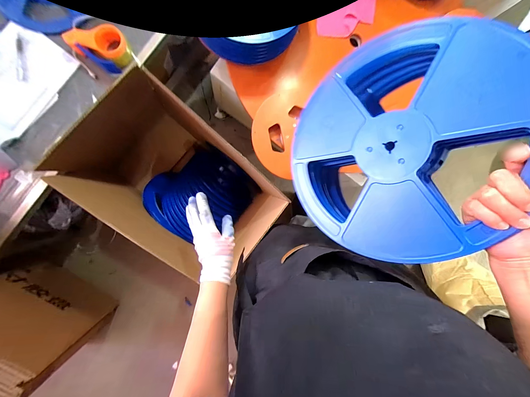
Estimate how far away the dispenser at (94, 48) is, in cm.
67.9
